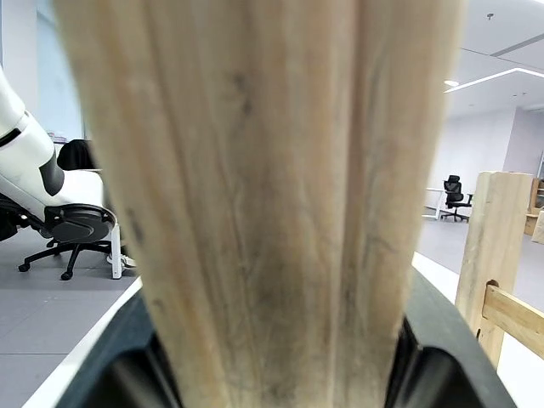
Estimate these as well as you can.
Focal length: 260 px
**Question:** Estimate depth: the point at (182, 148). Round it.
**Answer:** Its depth is about 4 cm.

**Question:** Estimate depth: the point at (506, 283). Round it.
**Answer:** Its depth is about 24 cm.

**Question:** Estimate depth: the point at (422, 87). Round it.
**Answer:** Its depth is about 4 cm.

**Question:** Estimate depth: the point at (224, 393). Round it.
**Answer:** Its depth is about 6 cm.

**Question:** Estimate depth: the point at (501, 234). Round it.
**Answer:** Its depth is about 23 cm.

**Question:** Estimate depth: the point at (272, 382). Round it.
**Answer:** Its depth is about 6 cm.

